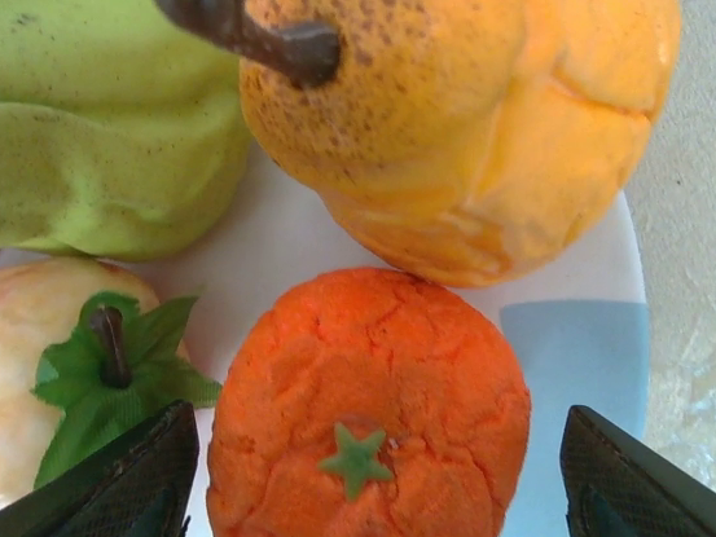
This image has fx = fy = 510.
please estimate depth for the orange fruit at (367,423)
(in centimeters) Number only.
7.6
please estimate depth for the yellow-orange fruit at (483,106)
(in centimeters) Number only.
4.6
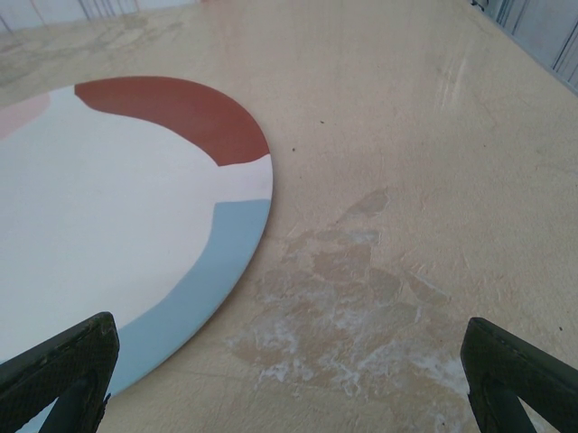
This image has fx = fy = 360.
please estimate depth for the spot at (426,91)
(in centimeters) Number only.
25.4
please estimate depth for the plate at (109,226)
(in centimeters) Number only.
19.7
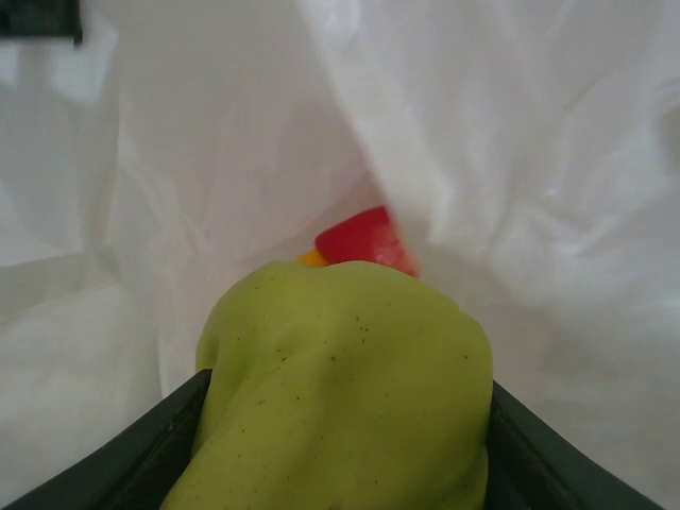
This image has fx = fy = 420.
please estimate depth for the green fruit at (340,384)
(in centimeters) Number only.
7.2
please estimate depth for the spot at (300,495)
(in centimeters) Number only.
6.4
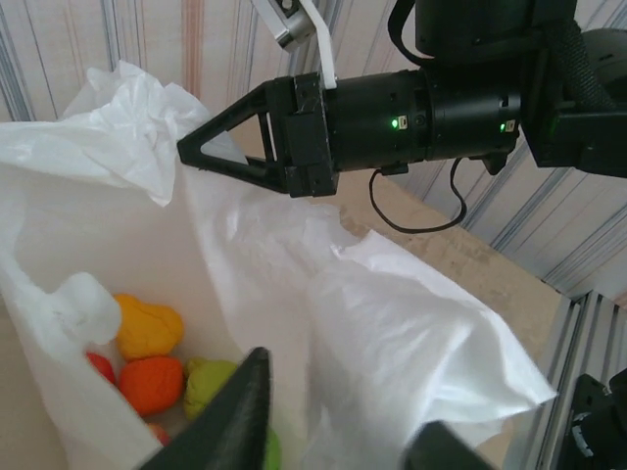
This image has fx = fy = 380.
please estimate depth for the spot at (137,25)
(in centimeters) Number only.
52.6
please estimate depth for the fruits at (157,362)
(in centimeters) Number only.
36.0
